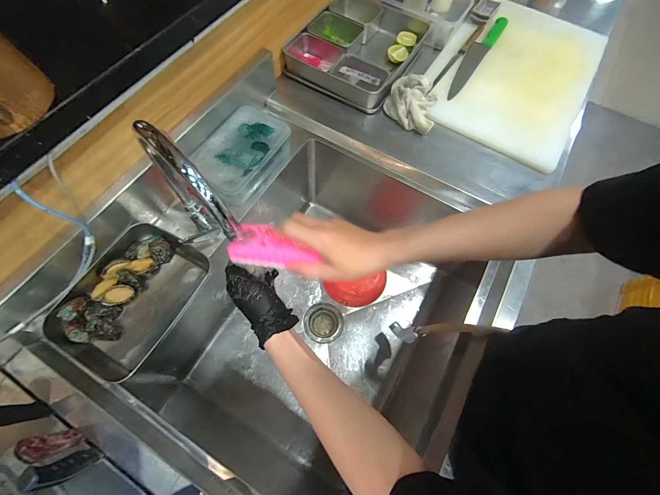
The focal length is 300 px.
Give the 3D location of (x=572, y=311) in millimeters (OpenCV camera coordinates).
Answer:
(1117, 294, 1405)

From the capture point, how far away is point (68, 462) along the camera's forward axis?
0.41 metres

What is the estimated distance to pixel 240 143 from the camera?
0.67 metres

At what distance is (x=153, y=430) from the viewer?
0.50 metres

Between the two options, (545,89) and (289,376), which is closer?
(289,376)

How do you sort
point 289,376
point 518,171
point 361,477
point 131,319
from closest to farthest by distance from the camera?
point 361,477 → point 289,376 → point 131,319 → point 518,171

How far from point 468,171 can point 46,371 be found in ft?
3.05

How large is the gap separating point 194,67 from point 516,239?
0.66 metres

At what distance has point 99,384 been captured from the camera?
1.675 ft

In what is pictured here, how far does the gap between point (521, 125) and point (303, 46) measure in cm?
63.3

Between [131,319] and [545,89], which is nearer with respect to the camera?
[131,319]

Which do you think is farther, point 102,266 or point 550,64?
point 550,64

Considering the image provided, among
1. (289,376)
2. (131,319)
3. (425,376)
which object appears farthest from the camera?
(425,376)

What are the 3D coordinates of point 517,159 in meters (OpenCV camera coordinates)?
(0.470, -0.220, 0.762)

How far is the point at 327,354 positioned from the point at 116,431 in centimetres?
49.9

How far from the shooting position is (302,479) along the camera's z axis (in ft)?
2.24

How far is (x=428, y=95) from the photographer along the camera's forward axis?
0.79 m

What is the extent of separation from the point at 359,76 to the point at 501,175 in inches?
16.94

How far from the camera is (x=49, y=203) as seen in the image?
1.539ft

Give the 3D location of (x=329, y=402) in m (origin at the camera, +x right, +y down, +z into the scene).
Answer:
(-0.001, 0.181, 0.355)

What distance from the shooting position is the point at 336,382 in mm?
379

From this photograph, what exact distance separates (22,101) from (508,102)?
3.311 ft

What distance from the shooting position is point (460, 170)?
73.2cm
